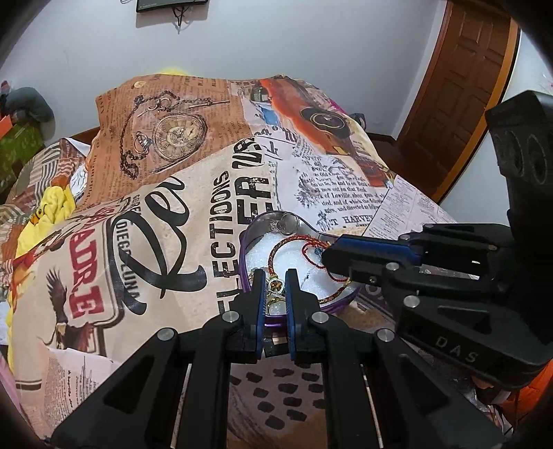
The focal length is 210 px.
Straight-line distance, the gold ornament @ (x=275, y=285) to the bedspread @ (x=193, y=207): 14 centimetres.
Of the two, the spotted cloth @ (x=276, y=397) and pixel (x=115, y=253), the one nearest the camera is the spotted cloth @ (x=276, y=397).
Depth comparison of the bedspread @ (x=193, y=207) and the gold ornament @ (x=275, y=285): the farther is the bedspread.
